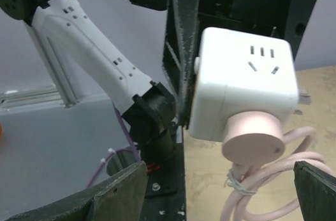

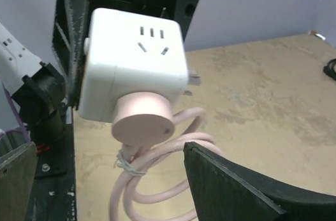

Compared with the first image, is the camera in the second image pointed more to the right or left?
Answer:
Right
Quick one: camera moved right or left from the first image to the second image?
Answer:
Right
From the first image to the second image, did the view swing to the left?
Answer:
No
